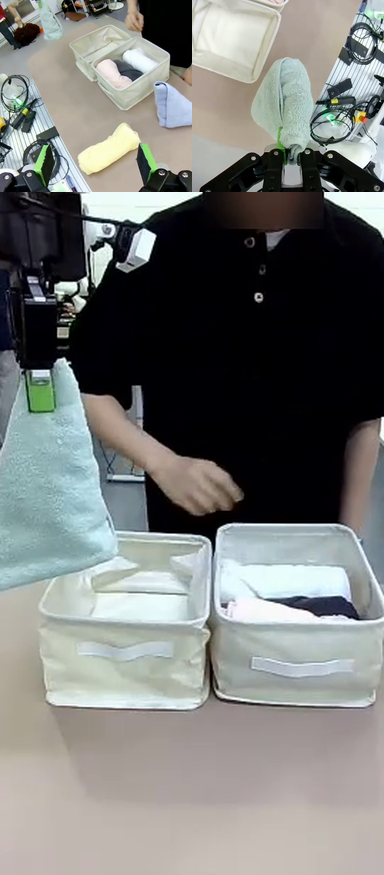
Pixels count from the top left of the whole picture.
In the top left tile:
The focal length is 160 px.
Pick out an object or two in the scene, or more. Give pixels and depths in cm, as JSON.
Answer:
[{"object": "pink roll", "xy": [109, 72], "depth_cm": 64.0}, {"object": "yellow roll", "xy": [109, 146], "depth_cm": 50.1}, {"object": "blue cone towel", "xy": [176, 108], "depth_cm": 48.0}]

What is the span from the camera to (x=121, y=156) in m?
0.505

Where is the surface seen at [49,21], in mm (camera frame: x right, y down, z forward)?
(-190, -309, 578)

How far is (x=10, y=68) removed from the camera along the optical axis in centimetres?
283.7

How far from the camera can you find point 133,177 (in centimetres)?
48.6

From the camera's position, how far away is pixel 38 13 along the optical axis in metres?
3.654

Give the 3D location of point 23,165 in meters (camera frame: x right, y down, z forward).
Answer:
(-0.411, 0.389, 0.753)

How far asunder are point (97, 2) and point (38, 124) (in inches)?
113.92

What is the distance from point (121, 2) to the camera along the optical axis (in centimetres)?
322.8

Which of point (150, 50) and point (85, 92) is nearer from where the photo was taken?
point (150, 50)

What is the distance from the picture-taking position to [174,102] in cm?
47.1

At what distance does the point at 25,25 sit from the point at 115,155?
133.58 inches

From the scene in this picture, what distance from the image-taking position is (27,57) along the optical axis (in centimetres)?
287.0

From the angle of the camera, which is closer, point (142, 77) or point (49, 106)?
point (142, 77)

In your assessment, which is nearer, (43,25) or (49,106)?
(43,25)

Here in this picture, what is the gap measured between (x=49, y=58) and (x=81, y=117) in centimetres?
55.0

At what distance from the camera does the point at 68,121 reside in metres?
0.688

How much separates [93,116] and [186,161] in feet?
1.373
